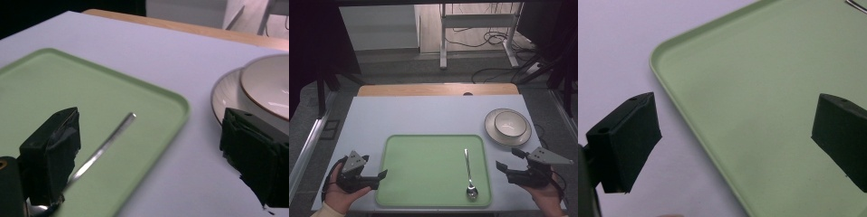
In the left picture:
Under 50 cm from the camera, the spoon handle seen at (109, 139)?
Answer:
yes
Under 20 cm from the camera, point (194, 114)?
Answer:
no
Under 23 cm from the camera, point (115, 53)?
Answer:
no
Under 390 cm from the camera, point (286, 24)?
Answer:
yes
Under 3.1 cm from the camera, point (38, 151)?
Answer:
no
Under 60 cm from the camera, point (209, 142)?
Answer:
yes
